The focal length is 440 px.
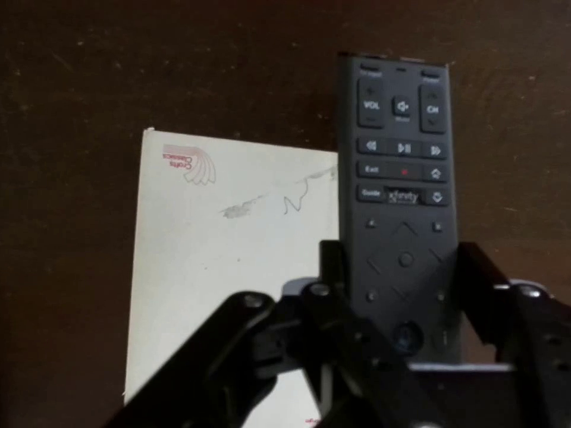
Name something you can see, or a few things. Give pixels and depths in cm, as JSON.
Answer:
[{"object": "white book", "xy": [212, 256], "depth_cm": 24.0}, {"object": "black remote", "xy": [399, 199], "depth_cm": 15.8}]

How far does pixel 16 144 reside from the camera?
23.1 cm

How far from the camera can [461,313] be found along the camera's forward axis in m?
0.154

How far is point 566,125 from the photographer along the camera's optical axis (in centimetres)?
25.1

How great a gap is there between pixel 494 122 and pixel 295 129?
117 mm

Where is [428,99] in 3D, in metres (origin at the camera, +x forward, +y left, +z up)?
(0.168, -0.056, 0.045)

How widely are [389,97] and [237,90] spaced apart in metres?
0.097

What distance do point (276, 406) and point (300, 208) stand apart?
11.7 cm

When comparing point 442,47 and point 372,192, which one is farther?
point 442,47

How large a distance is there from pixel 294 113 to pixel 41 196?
138mm

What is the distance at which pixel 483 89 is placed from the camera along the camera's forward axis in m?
0.244

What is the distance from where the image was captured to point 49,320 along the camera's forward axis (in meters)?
0.242

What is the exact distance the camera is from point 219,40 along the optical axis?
0.231 metres

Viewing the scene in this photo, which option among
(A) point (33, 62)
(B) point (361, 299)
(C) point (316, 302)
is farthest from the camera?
(A) point (33, 62)

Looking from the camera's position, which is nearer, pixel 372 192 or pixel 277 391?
pixel 372 192

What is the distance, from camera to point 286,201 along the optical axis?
23.9 cm

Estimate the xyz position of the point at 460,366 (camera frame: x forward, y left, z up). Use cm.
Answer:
(9.5, -3.9, -3.4)

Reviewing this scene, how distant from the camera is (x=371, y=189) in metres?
0.156
